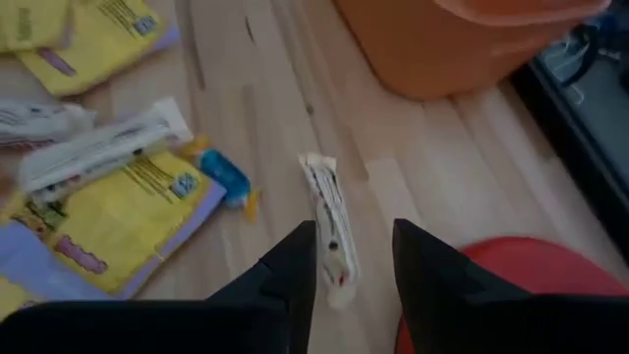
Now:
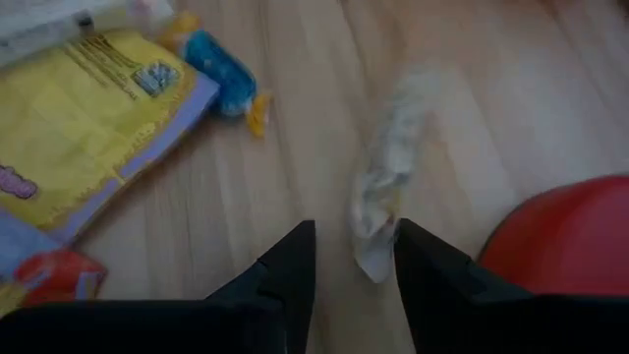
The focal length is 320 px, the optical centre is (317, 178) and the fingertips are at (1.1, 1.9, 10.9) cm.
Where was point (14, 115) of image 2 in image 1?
[92, 215]
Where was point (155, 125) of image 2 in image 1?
[183, 217]
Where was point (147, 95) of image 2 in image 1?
[178, 199]
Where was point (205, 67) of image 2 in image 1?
[216, 176]
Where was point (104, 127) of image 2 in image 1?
[151, 221]
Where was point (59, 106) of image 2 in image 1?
[121, 209]
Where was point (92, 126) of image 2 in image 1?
[143, 221]
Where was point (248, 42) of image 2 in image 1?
[243, 151]
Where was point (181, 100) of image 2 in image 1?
[200, 200]
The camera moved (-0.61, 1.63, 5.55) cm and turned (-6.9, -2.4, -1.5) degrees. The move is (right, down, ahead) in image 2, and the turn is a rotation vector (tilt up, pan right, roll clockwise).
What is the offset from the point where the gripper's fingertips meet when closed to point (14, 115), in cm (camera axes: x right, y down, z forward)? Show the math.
Same point in image 1: (92, 215)
Lens distortion: small
Without the rotation = (92, 215) rotated by (6.9, 2.4, 1.5) degrees = (112, 170)
Parallax in x = 112 − 14 = 98 px
Pixels from centre = 112 − 317 = -205 px
Depth = (focal length × move right − pixels from centre × move ahead) / parallax = (320 × (-0.61) − (-205) × 5.55) / 98 = (-195.2 − (-1137.75)) / 98 = 942.55 / 98 = 9.6 cm
Right of the camera = (x − centre x) × depth / focal length = (14 − 317) × 9.6 / 320 = -9.1 cm
Down from the camera = (y − centre y) × depth / focal length = (115 − 178) × 9.6 / 320 = -1.9 cm
From the fingertips = (right, down, depth) − fingertips = (-9.1, -1.9, 9.6) − (1.1, 1.9, 10.9) = (-10.2, -3.8, -1.3) cm
Would closing now pinch that exact spot? no
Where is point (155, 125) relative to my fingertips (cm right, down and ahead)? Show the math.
Same point in image 1: (183, 217)
Lens distortion: small
Without the rotation = (183, 217) rotated by (6.9, 2.4, 1.5) degrees = (199, 175)
Parallax in y = 175 − 125 = 50 px
Pixels from centre = 175 − 178 = -3 px
Depth = (focal length × move down − pixels from centre × move ahead) / parallax = (320 × 1.63 − (-3) × 5.55) / 50 = (521.6 − (-16.65)) / 50 = 538.25 / 50 = 10.8 cm
Right of the camera = (x − centre x) × depth / focal length = (155 − 317) × 10.8 / 320 = -5.5 cm
Down from the camera = (y − centre y) × depth / focal length = (125 − 178) × 10.8 / 320 = -1.8 cm
From the fingertips = (right, down, depth) − fingertips = (-5.5, -1.8, 10.8) − (1.1, 1.9, 10.9) = (-6.6, -3.7, -0.1) cm
Would closing now pinch that exact spot? no
